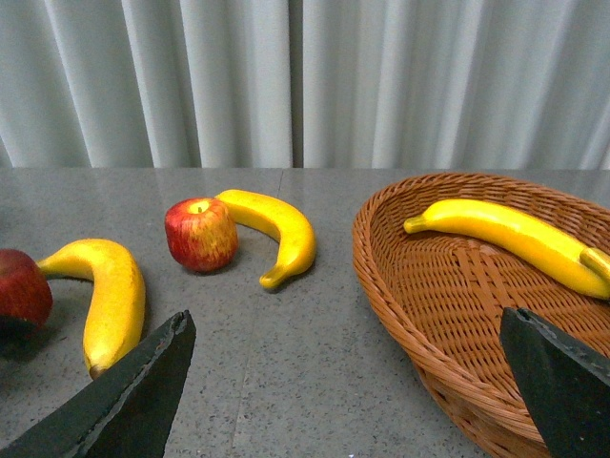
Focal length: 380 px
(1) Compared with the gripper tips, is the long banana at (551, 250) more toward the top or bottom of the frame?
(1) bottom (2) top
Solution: (2) top
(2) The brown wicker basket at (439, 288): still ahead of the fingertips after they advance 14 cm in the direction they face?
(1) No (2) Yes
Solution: (2) Yes
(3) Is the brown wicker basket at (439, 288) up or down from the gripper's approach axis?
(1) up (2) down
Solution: (2) down
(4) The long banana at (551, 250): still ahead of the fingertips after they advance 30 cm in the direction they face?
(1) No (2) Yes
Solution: (1) No
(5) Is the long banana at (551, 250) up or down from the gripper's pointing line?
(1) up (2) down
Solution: (2) down
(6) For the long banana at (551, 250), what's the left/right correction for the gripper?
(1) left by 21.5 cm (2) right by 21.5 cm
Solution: (2) right by 21.5 cm
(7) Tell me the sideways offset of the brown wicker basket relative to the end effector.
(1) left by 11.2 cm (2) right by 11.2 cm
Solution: (2) right by 11.2 cm
